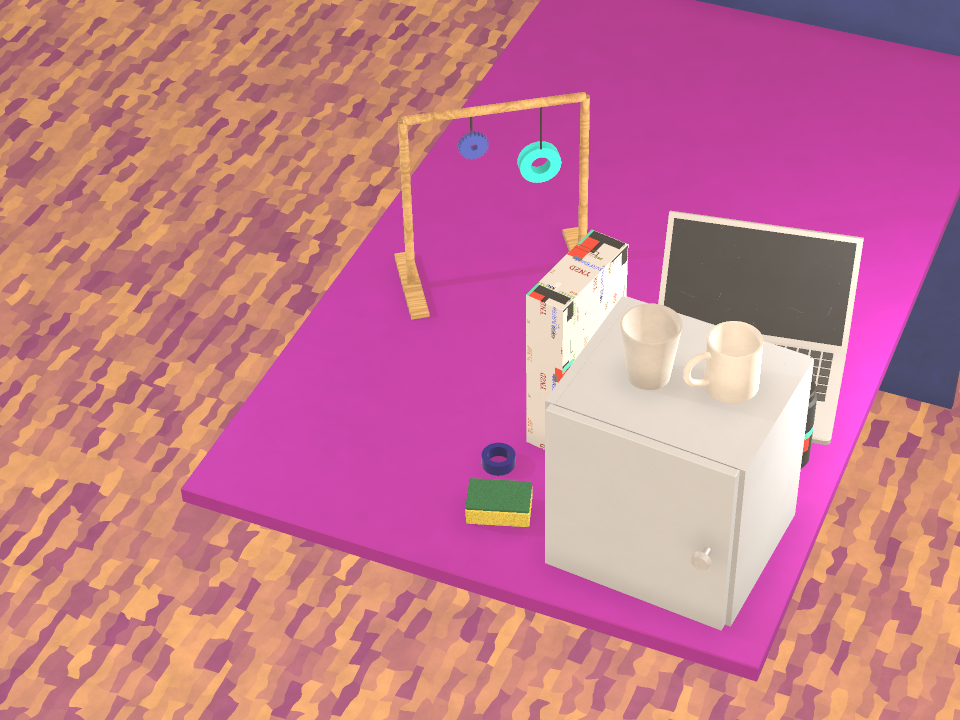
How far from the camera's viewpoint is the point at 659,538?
108.65 inches

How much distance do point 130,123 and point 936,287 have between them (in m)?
2.123

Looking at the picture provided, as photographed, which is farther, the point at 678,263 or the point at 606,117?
the point at 606,117

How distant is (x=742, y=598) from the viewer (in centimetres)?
283.8

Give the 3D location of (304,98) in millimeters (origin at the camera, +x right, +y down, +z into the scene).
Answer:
(-449, -669, 5265)

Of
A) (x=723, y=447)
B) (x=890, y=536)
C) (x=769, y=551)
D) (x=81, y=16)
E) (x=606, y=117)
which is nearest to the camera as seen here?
(x=723, y=447)

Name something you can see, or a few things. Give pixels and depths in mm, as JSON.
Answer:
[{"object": "gear", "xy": [473, 150], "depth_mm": 3191}]

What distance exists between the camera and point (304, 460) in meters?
3.078

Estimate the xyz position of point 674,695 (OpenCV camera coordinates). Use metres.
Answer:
(0.362, 0.625, 3.834)

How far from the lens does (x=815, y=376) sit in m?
3.172

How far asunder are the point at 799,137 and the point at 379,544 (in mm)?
1193

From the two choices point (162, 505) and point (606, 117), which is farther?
point (162, 505)

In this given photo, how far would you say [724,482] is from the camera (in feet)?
8.627

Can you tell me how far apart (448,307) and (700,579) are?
2.489ft

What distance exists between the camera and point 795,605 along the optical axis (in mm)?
3989

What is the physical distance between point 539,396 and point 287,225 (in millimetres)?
1982

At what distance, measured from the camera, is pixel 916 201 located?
3.506 metres

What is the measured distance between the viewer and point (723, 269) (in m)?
3.219
